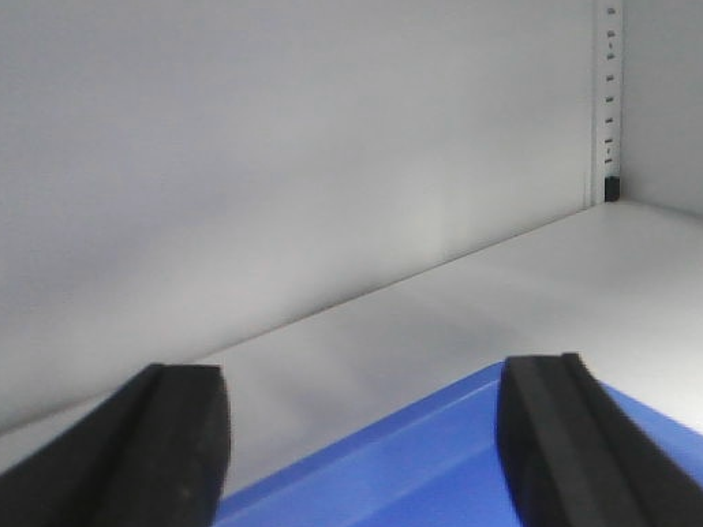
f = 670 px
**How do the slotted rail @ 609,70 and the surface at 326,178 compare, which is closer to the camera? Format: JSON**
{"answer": "surface at 326,178"}

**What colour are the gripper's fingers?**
Dark grey or black

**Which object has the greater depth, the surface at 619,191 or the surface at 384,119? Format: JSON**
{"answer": "surface at 619,191"}

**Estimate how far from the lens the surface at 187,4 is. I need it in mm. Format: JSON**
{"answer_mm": 416}

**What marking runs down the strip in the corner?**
A column of small dark slots

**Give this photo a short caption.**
Two dark gripper fingers reach over a blue surface inside a pale, plain-walled enclosure.

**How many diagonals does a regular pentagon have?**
A regular pentagon has five diagonals.

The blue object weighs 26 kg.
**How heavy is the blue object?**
The blue object weighs 26 kg.

